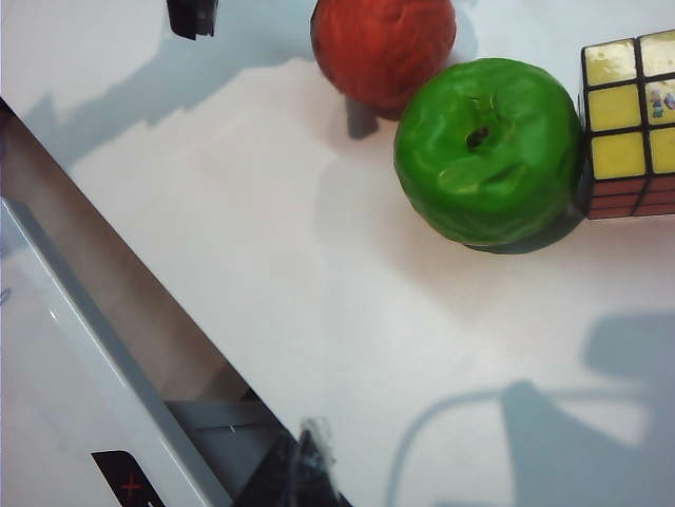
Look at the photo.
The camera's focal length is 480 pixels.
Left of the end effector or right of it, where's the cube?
From what I can see, right.
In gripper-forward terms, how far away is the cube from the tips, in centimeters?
Approx. 12.3 cm.
